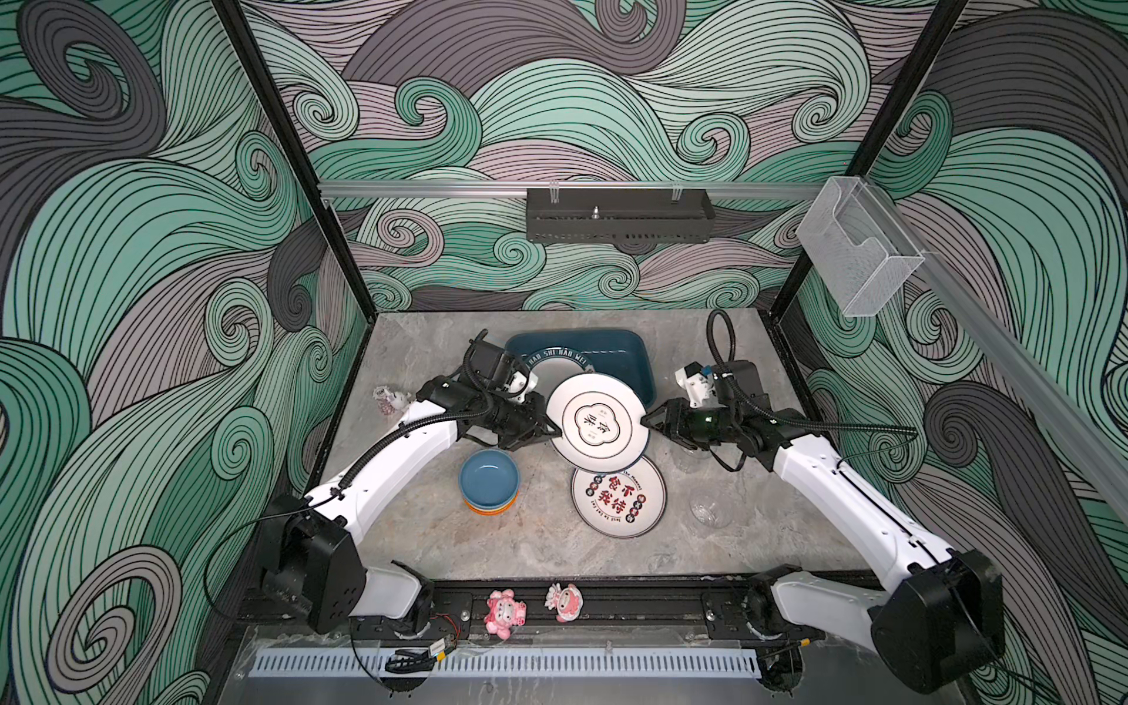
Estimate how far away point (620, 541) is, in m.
0.83
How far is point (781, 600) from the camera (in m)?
0.62
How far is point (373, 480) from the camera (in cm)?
45.8
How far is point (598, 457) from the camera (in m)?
0.76
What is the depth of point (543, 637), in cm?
72.8
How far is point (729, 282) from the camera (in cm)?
122.8
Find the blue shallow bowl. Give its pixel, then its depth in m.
(489, 480), 0.832 m
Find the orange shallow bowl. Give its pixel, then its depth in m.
(487, 512), 0.815 m
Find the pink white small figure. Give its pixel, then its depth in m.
(567, 602), 0.734 m
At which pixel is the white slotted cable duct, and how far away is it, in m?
(587, 663), 0.707 m
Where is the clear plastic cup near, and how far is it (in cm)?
(708, 510), 87.3 cm
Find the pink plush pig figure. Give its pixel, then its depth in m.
(504, 613), 0.720 m
